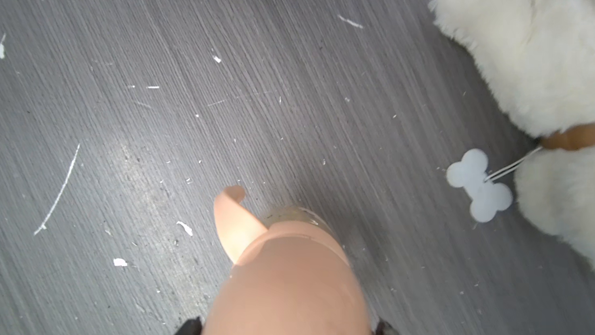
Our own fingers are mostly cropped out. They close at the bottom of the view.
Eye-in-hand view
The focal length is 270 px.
> What advance is still needed to bring the fingertips level with the peach handle?
46 mm
> gripper has to go left to reach the peach handle? Return a boolean.
true
